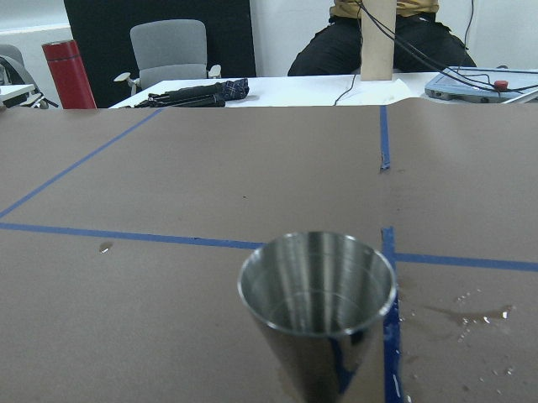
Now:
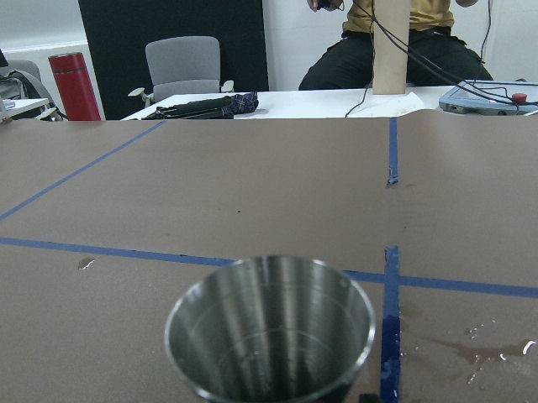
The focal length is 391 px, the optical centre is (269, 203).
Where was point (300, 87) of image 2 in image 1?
[289, 73]
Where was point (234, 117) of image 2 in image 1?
[226, 103]
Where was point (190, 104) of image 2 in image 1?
[182, 91]
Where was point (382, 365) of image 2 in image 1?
[384, 329]
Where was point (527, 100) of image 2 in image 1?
[508, 87]
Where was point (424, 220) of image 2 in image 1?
[416, 203]
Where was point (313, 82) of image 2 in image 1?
[301, 68]
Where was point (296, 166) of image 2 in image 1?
[294, 154]
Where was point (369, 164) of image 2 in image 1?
[363, 152]
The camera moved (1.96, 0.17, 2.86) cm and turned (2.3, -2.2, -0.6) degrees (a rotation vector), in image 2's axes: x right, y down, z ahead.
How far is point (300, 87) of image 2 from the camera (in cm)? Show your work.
In image 1: (289, 73)
Lens distortion: small
With the camera's turn undone = (289, 73) rotated by (-2.3, 2.2, 0.6) degrees = (305, 90)
Shift in x = 305 - 300 = 5 px, too small to triangulate
Depth by eye ≈ 138.1 cm
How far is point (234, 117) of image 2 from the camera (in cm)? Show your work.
In image 1: (226, 103)
Lens distortion: small
With the camera's turn undone = (226, 103) rotated by (-2.3, 2.2, 0.6) degrees = (242, 120)
Shift in x = 242 - 234 = 8 px, too small to triangulate
Depth by eye ≈ 108.9 cm
